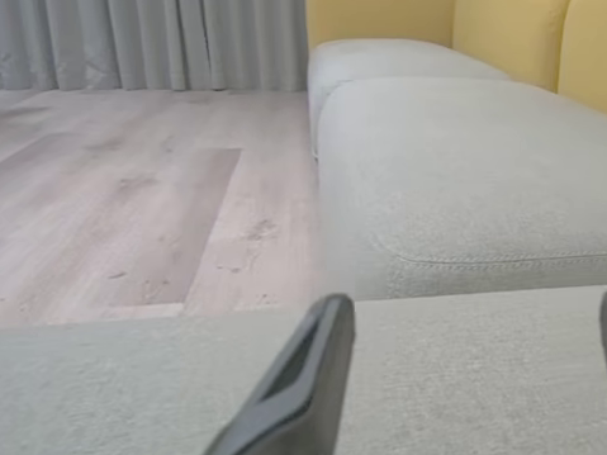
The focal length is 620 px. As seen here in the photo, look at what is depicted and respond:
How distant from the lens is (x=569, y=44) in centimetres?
143.4

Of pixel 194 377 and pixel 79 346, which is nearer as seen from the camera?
pixel 194 377

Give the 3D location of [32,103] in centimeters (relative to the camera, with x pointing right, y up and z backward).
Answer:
(-119.4, 55.8, -324.9)

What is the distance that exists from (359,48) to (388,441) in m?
2.074

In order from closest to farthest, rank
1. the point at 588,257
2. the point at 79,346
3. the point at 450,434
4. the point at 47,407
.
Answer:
the point at 450,434
the point at 47,407
the point at 79,346
the point at 588,257

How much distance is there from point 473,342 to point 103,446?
0.174m

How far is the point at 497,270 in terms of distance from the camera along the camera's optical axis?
0.521 m

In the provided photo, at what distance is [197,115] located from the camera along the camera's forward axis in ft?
9.535

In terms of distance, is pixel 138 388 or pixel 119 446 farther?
pixel 138 388

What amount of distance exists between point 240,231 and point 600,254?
111.8 cm

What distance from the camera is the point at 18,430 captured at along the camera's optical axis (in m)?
0.289

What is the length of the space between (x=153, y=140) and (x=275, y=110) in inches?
27.87

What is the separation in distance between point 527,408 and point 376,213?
0.402 meters

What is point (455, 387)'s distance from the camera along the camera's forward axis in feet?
0.900

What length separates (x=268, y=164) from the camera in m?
2.119

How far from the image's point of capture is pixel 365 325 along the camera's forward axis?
35.0 centimetres

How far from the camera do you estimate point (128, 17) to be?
350.9 centimetres

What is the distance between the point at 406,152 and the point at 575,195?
0.841ft

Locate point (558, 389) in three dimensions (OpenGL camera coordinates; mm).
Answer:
(114, -74, -261)

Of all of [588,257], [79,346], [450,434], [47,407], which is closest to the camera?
[450,434]

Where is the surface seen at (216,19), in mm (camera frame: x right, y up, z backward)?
(-427, 1079, -3510)

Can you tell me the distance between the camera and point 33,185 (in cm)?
198.1
